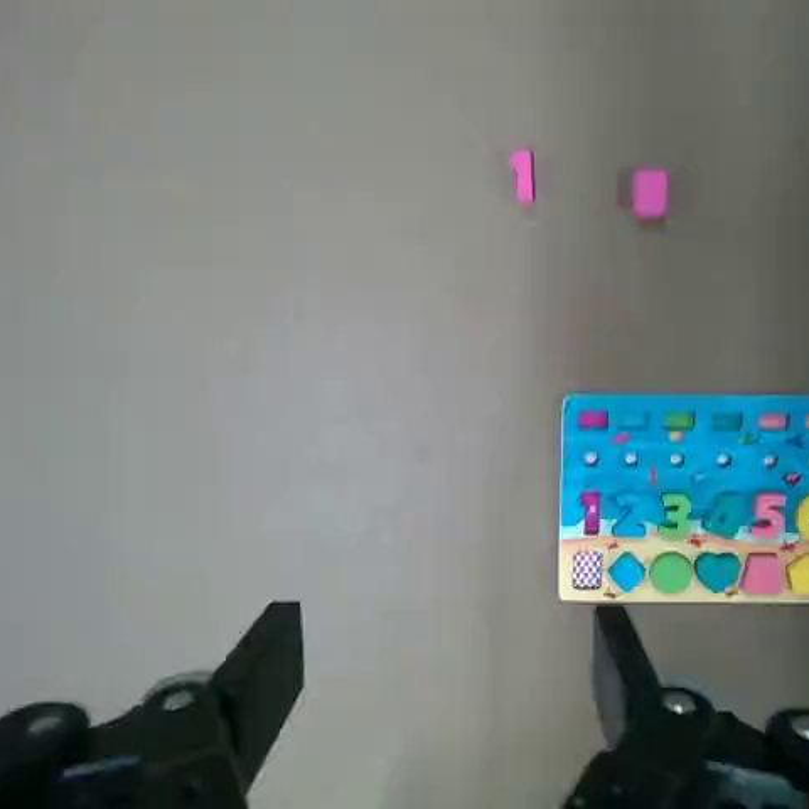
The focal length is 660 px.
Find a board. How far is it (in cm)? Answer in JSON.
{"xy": [701, 498], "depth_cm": 54.5}
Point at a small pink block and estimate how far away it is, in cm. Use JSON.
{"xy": [648, 181], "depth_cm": 49.7}
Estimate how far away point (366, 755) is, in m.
0.59
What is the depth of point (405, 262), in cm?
51.9
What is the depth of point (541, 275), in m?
0.52
